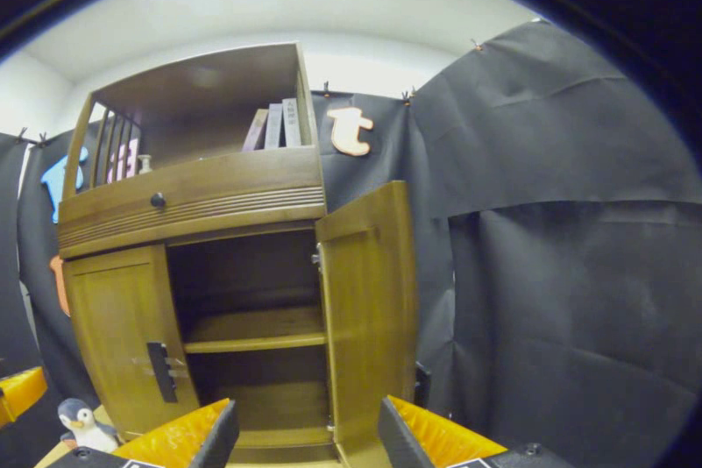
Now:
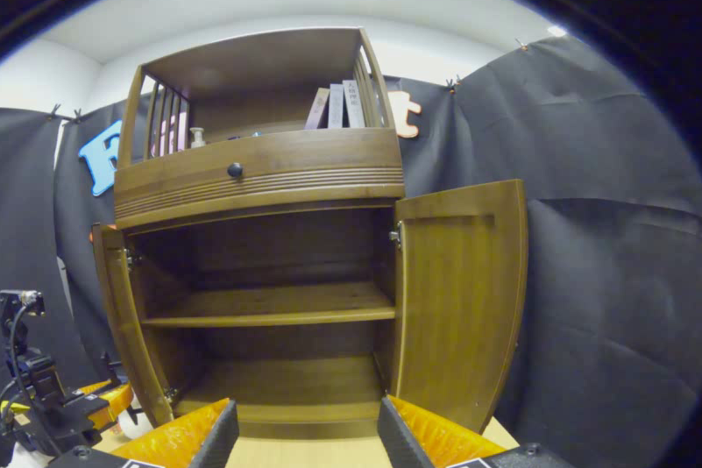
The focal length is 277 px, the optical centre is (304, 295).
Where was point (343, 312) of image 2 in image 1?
[271, 338]
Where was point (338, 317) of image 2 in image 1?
[266, 344]
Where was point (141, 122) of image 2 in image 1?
[92, 150]
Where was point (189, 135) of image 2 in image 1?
[138, 162]
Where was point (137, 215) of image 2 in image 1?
[75, 246]
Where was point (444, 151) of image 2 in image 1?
[397, 167]
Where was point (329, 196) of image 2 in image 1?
[247, 221]
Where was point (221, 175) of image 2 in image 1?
[147, 205]
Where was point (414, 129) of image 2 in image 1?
[364, 146]
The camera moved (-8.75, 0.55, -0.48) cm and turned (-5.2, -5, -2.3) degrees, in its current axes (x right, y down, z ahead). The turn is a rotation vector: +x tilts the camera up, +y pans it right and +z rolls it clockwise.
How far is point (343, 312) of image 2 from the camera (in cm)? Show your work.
Same point in image 1: (271, 338)
Lens distortion: small
Without the rotation = (271, 338) rotated by (5.2, 5, 2.3) degrees = (294, 311)
Shift in x = 294 - 343 = -49 px
Pixels from centre = 294 - 304 = -10 px
Depth = (focal length * move right - pixels from centre * move ahead) / shift = (277 * (-8.75) - (-10) * (-0.48)) / (-49) = (-2423.75 - 4.8) / (-49) = -2428.55 / (-49) = 49.6 cm
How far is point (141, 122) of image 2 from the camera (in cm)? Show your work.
Same point in image 1: (92, 150)
Lens distortion: too large to triangulate
Depth by eye ~ 61.5 cm
